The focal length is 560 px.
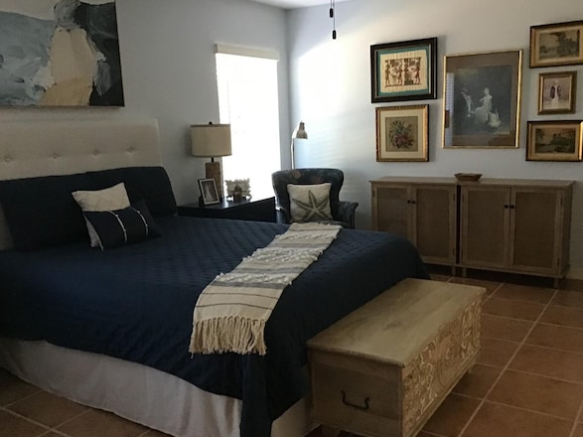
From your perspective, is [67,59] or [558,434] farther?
[67,59]

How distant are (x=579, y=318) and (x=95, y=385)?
2995 millimetres

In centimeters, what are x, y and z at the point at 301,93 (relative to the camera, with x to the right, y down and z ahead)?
(10, -125, 564)

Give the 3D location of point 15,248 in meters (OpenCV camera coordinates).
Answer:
(-1.57, 0.17, 3.21)

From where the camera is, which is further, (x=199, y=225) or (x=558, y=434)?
(x=199, y=225)

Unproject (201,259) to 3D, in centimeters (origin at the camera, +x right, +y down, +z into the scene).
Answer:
(-46, 21, 286)

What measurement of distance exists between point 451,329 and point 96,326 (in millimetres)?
1619

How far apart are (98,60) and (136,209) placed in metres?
1.10

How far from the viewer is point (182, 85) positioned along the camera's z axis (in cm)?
450

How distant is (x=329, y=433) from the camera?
2.36 meters

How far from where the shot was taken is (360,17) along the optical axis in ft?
16.9

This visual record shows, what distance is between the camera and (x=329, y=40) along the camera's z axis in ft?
17.6

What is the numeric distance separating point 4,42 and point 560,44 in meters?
3.84

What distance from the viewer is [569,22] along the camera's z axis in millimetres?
4183

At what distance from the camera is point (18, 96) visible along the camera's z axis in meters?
3.36

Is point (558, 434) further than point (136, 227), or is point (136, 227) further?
point (136, 227)

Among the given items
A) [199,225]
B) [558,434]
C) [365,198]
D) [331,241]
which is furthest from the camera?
[365,198]

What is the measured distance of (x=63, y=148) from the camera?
3571mm

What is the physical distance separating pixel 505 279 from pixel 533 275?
9.2 inches

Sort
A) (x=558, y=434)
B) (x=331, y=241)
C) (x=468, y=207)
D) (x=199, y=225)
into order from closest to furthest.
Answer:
(x=558, y=434) → (x=331, y=241) → (x=199, y=225) → (x=468, y=207)

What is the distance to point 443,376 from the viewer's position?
248 cm

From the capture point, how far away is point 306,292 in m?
2.33

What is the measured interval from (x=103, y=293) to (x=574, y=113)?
3.66m
